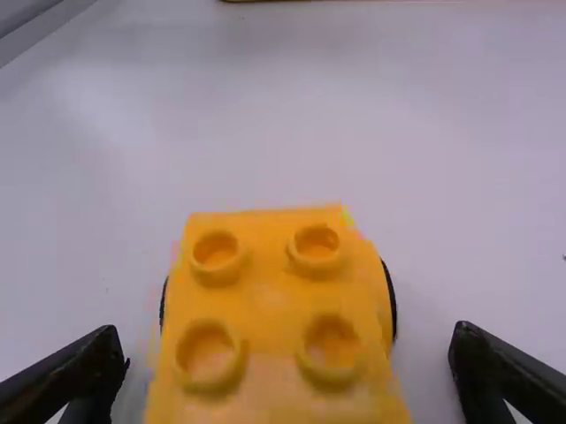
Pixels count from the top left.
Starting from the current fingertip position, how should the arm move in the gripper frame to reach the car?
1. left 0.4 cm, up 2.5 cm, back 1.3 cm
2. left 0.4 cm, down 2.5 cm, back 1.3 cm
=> 1
